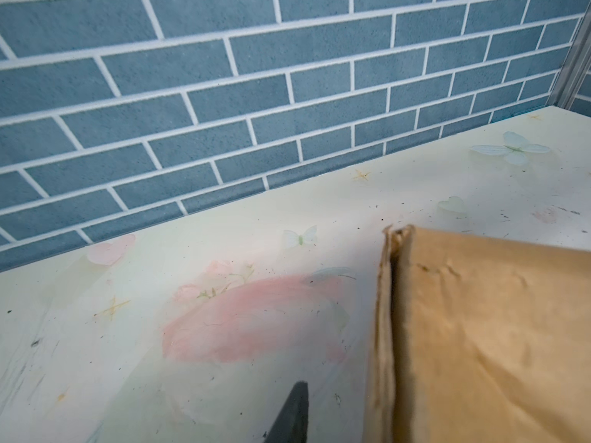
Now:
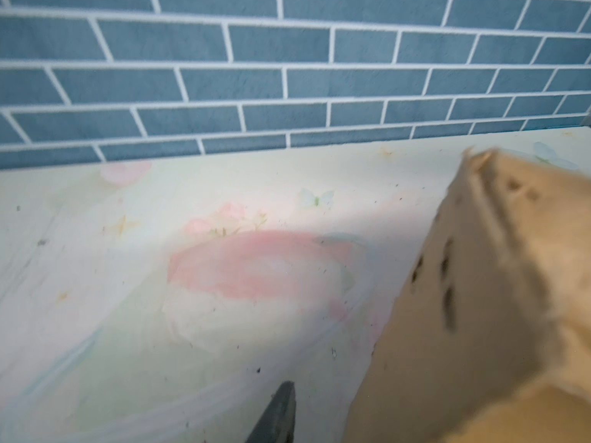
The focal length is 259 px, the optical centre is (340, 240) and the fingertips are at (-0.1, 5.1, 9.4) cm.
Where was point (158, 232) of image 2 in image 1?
[148, 306]
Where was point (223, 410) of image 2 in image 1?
out of view
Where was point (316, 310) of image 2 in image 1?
[314, 356]
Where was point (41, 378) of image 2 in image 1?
out of view
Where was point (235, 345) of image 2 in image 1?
[238, 412]
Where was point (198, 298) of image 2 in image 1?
[196, 369]
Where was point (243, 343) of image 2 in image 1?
[246, 408]
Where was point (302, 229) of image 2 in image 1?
[289, 272]
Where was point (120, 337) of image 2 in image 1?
[122, 428]
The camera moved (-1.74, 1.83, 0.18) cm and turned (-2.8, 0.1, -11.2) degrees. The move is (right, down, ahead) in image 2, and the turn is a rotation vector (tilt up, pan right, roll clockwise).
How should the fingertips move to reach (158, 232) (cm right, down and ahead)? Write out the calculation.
Match in image 1: (148, 306)
Lens distortion: small, but non-square pixels can throw off triangulation
Depth by eye ~ 25.7 cm
Right of the camera = (x - centre x) * depth / focal length = (158 - 340) * 25.7 / 259 = -18.1 cm
Down from the camera = (y - centre y) * depth / focal length = (232 - 240) * 25.7 / 259 = -0.8 cm
Offset = (right, down, depth) - fingertips = (-18.1, -0.8, 25.7) - (-0.1, 5.1, 9.4) = (-18.0, -5.9, 16.3) cm
Between the fingers? no
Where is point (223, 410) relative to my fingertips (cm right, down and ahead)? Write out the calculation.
Match in image 1: out of view, so can't triangulate
Depth by eye ~ 16.3 cm
Right of the camera ~ -7.3 cm
Down from the camera ~ 9.9 cm
Offset = (right, down, depth) - fingertips = (-7.3, 9.9, 16.3) - (-0.1, 5.1, 9.4) = (-7.2, 4.8, 6.9) cm
Between the fingers? no
